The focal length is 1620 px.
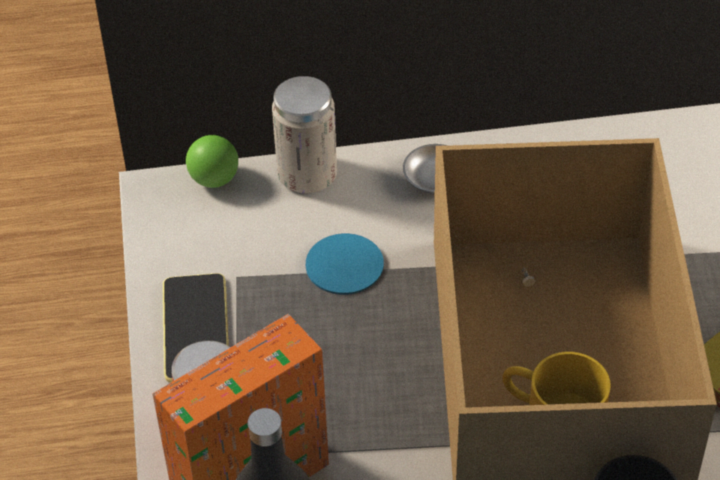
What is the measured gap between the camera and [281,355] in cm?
163.5

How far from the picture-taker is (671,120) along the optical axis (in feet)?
7.049

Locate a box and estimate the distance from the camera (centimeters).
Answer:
(235,391), 160.7 centimeters

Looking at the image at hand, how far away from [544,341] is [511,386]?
104 mm

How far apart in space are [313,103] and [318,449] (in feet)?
1.476

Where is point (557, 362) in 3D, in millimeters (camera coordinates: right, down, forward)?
(220, 136, 1805)

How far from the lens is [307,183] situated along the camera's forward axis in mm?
2052

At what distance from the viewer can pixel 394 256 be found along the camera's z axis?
2.000 meters

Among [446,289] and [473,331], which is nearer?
[446,289]

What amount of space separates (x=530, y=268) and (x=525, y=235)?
4.6 cm

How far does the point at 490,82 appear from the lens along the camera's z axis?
2.407 m

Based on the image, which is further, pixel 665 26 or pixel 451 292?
pixel 665 26

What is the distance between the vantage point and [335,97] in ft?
7.824

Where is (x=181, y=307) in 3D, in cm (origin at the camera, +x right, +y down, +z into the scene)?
(-21.4, 8.1, 194.1)

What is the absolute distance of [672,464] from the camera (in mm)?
1716

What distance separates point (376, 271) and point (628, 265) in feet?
1.009

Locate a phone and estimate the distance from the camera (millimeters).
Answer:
[193, 313], 1935 millimeters

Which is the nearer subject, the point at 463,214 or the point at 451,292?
the point at 451,292

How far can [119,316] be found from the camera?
278.8 centimetres
